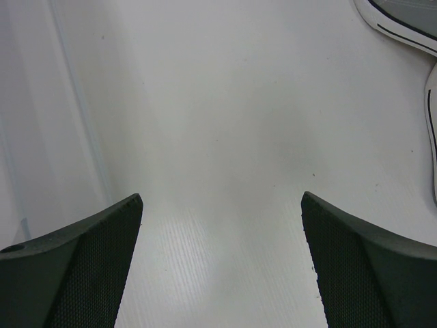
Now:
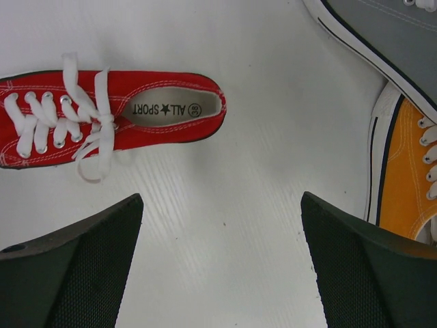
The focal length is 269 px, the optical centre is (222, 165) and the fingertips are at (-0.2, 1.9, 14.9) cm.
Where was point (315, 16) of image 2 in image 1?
[374, 23]
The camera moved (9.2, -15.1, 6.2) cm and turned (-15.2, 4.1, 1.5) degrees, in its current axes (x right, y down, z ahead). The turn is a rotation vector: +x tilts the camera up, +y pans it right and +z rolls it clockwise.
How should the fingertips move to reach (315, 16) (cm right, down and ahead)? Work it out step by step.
Same point in image 1: (374, 23)
Lens distortion: small
With the camera's turn undone = (374, 23) rotated by (15.2, -4.1, -1.5) degrees = (372, -82)
Shift in y = -82 − 16 = -98 px
Pixels from centre = -82 − 165 = -247 px
Depth = (focal length × move down − pixels from centre × move ahead) / shift = (269 × (-15.1) − (-247) × 6.2) / (-98) = (-4061.9 − (-1531.4)) / (-98) = -2530.5 / (-98) = 25.8 cm
Right of the camera ≈ 9.0 cm
Down from the camera ≈ -14.5 cm
From the fingertips = (right, down, depth) − fingertips = (9.0, -14.5, 25.8) − (-0.2, 1.9, 14.9) = (9.2, -16.4, 10.9) cm
Would closing now pinch that exact spot? no
